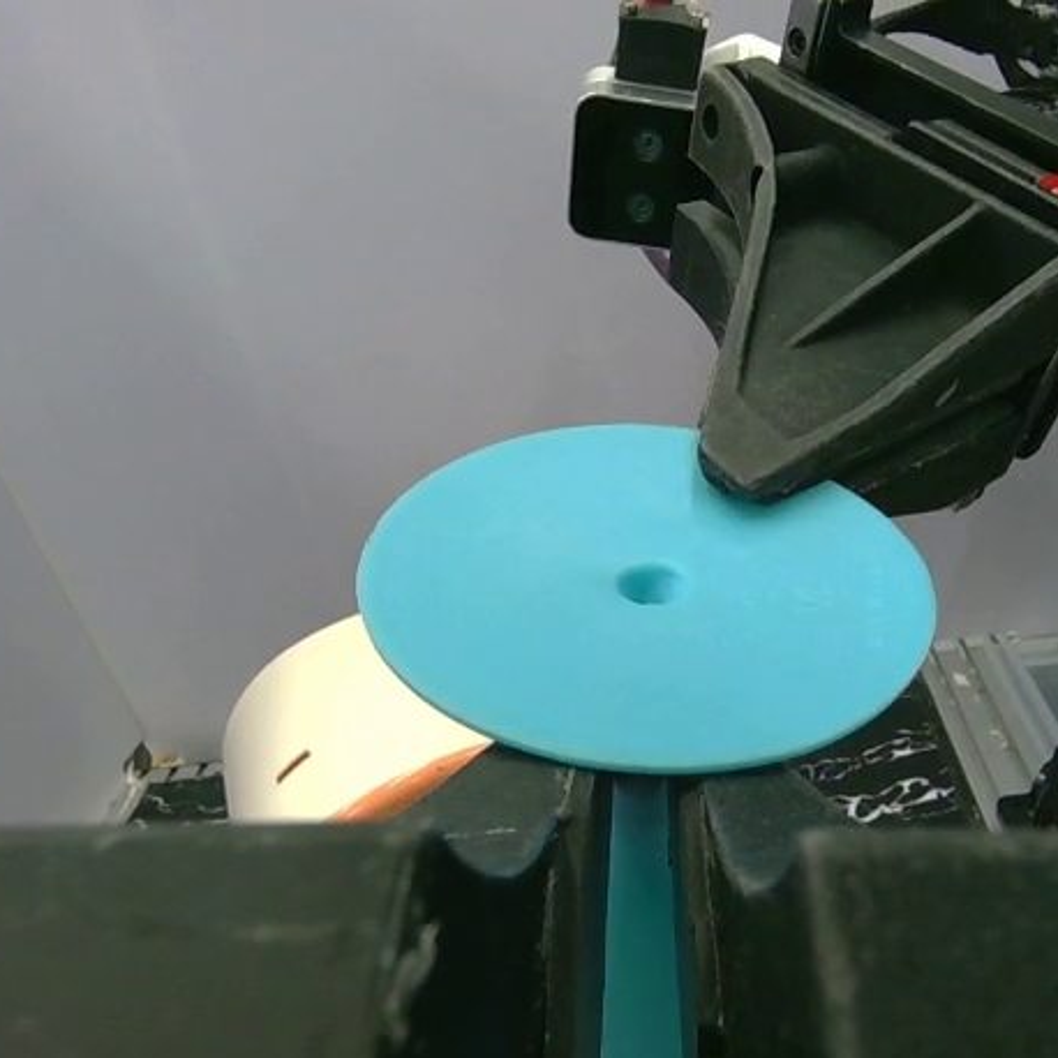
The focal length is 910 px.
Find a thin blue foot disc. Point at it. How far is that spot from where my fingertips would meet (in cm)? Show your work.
Where the fingertips would meet: pixel (641, 676), depth ≈ 14.9 cm
Thin blue foot disc: pixel (606, 613), depth ≈ 10.8 cm
Forward = object depth - fingertip depth = 10.8 - 14.9 = -4.1 cm
Right of the fingertips ≈ -0.4 cm
Down from the fingertips ≈ -1.3 cm
Straight-line distance = sqrt(forward^2 + right^2 + down^2) = sqrt((-4.1)^2 + (-0.4)^2 + (-1.3)^2) = 4.3 cm
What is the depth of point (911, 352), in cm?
15.3
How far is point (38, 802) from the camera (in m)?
0.737
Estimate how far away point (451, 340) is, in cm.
65.1
